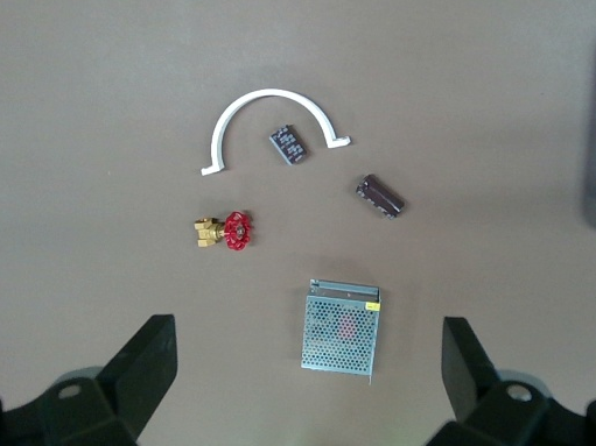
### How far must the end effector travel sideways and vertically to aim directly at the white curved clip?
Right: 3 millimetres / up: 62 millimetres.

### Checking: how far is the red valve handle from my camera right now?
596 millimetres.

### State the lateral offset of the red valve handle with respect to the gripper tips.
Left: 123 millimetres.

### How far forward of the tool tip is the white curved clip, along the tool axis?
420 millimetres.

